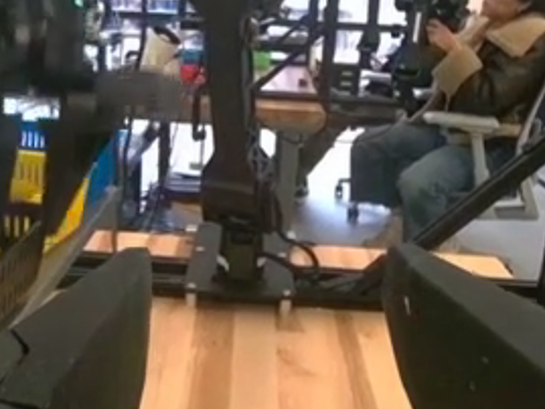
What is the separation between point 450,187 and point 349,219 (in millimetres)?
856

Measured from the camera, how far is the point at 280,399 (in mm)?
599

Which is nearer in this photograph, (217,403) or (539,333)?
(539,333)

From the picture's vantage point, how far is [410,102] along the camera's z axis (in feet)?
8.32

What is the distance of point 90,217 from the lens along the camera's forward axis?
557 millimetres

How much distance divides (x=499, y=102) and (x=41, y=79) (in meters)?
2.16

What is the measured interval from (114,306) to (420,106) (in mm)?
2527

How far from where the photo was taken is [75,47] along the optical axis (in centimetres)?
35.5

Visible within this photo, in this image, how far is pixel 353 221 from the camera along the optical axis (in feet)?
10.06

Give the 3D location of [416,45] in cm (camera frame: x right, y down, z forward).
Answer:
(53.5, -59.9, 247.8)

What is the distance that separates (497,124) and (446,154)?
0.639 ft

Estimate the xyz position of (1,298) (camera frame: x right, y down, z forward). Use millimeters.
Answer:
(-156, 54, 367)

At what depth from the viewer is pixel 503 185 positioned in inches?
28.90

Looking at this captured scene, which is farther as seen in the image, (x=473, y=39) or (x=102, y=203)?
(x=473, y=39)

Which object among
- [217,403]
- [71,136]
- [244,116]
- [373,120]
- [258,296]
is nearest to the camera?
[71,136]

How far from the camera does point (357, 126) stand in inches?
100.48

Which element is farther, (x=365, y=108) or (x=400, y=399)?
(x=365, y=108)

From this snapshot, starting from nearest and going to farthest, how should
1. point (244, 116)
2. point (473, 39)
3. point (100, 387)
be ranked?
1. point (100, 387)
2. point (244, 116)
3. point (473, 39)

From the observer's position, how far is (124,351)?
84mm

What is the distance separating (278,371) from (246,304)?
132 mm

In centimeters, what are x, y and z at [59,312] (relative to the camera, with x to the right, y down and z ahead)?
(-2.6, 1.3, 7.8)

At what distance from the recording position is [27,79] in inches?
13.58
